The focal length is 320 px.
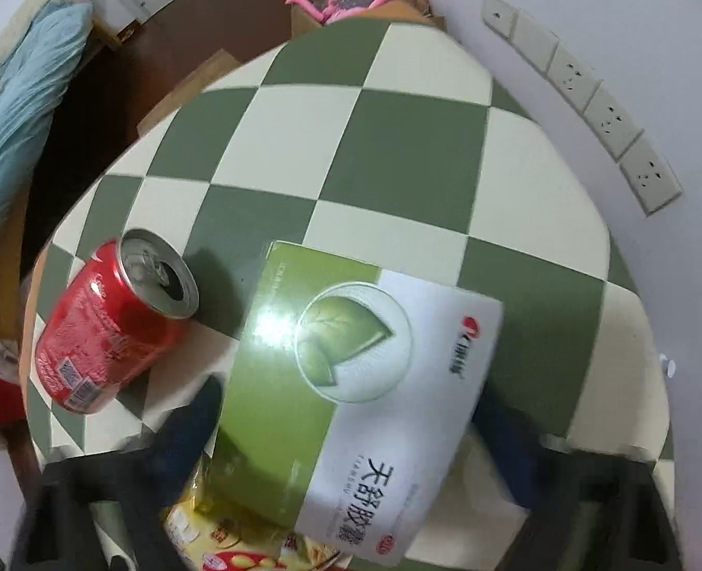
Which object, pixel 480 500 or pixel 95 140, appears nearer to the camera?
pixel 480 500

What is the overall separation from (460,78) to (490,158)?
2.41 inches

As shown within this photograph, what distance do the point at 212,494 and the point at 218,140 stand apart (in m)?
0.202

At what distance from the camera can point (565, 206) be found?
13.1cm

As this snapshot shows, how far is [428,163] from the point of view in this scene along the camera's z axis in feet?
0.492

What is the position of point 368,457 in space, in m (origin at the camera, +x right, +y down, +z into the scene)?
(0.005, 0.047, 0.077)

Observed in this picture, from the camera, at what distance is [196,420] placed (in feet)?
0.267

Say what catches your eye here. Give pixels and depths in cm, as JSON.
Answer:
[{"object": "checkered worktop", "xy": [400, 145], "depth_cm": 15.5}]

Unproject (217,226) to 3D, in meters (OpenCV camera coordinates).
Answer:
(-0.077, -0.034, 0.171)

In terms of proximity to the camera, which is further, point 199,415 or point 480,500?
point 480,500

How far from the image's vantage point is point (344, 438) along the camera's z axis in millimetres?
80

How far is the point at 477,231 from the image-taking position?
0.139 m

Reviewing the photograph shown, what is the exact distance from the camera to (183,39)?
0.980m

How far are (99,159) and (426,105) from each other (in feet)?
4.506

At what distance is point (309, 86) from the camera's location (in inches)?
6.95

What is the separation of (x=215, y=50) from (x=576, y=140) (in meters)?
1.212

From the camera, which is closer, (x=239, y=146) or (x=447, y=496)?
(x=447, y=496)

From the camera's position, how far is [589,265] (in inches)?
4.87
